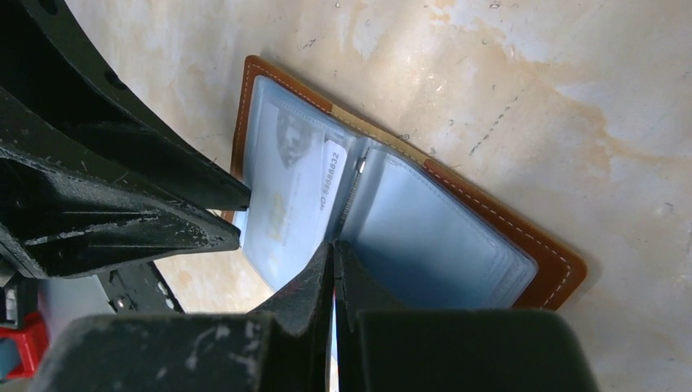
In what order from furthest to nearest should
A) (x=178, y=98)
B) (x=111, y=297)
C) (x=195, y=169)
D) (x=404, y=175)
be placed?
1. (x=111, y=297)
2. (x=178, y=98)
3. (x=195, y=169)
4. (x=404, y=175)

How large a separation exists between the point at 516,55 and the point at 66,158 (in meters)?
0.151

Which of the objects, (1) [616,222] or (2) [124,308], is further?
(2) [124,308]

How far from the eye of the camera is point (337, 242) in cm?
14.1

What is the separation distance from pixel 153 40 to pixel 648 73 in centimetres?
27.3

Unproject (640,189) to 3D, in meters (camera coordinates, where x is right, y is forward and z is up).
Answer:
(0.074, 0.088, 0.002)

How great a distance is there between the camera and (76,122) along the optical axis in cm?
15.2

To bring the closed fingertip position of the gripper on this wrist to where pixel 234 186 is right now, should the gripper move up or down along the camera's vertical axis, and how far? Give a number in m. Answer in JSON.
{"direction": "up", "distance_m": 0.026}

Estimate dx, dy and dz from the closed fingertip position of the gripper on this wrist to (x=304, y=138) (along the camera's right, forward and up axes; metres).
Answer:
(-0.014, 0.001, 0.046)

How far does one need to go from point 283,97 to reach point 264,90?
0.043ft

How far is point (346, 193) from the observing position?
0.469ft

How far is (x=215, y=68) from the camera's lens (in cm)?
19.9

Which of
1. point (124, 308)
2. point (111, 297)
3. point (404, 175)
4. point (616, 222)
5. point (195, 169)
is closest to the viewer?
point (616, 222)

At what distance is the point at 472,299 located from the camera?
0.113 m

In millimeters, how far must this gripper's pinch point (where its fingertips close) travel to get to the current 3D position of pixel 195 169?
78

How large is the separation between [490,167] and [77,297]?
59.5 centimetres

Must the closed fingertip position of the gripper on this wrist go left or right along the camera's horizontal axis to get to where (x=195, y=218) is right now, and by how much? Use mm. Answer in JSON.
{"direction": "left", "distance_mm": 59}

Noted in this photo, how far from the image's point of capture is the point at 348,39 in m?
0.137

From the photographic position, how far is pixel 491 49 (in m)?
0.105

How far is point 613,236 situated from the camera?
0.093 meters

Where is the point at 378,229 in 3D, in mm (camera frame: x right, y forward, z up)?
(12, 135, -12)

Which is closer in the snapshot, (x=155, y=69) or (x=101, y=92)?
(x=101, y=92)

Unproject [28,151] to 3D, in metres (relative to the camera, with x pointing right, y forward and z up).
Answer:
(-0.103, 0.113, 0.015)

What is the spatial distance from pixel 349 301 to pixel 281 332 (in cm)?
4.7

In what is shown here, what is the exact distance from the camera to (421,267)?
0.124 metres

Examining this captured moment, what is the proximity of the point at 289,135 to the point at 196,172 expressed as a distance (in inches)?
2.01

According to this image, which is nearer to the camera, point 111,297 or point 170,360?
point 170,360
